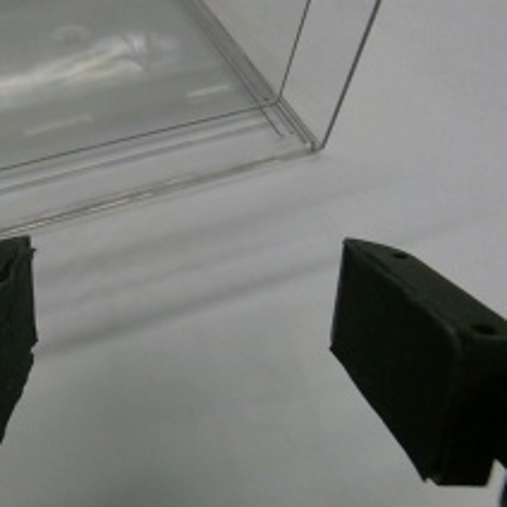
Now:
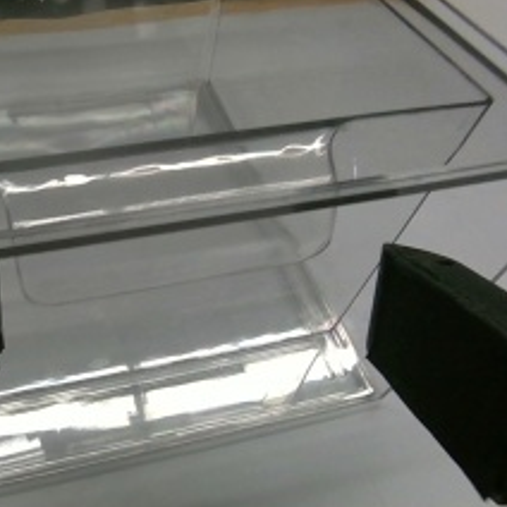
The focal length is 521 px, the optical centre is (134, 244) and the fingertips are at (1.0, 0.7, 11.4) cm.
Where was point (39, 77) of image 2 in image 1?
out of view
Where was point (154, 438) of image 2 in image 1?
[134, 192]
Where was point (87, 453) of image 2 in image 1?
[78, 207]
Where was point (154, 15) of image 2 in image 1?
out of view
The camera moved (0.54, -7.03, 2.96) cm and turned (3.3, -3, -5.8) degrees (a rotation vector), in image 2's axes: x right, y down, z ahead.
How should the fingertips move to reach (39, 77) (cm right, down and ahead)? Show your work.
Same point in image 1: out of view, so can't triangulate
Estimated depth ~ 26.4 cm
Right of the camera = (x - centre x) * depth / focal length = (39 - 134) * 26.4 / 521 = -4.8 cm
Down from the camera = (y - centre y) * depth / focal length = (77 - 244) * 26.4 / 521 = -8.5 cm
From the fingertips = (right, down, depth) - fingertips = (-4.8, -8.5, 26.4) - (1.0, 0.7, 11.4) = (-5.8, -9.2, 15.0) cm
Between the fingers? no
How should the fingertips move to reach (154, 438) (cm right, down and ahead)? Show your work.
Same point in image 1: (134, 192)
Lens distortion: small
With the camera's turn undone = (134, 192) rotated by (-3.3, 3, 5.8) degrees = (165, 224)
Disparity in y = 224 - 438 = -214 px
Pixels from centre = 224 - 244 = -20 px
Depth = (focal length * move down - pixels from centre * move ahead) / disparity = (521 * (-7.03) - (-20) * 2.96) / (-214) = (-3662.63 - (-59.2)) / (-214) = -3603.43 / (-214) = 16.8 cm
Right of the camera = (x - centre x) * depth / focal length = (154 - 134) * 16.8 / 521 = 0.6 cm
Down from the camera = (y - centre y) * depth / focal length = (438 - 244) * 16.8 / 521 = 6.3 cm
From the fingertips = (right, down, depth) - fingertips = (0.6, 6.3, 16.8) - (1.0, 0.7, 11.4) = (-0.4, 5.6, 5.4) cm
Between the fingers? no
